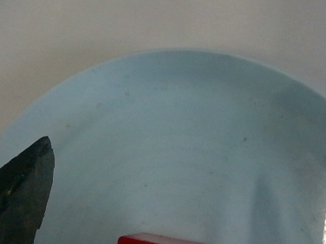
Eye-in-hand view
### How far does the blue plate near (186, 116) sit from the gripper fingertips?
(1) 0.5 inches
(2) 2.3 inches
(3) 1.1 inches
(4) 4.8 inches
2

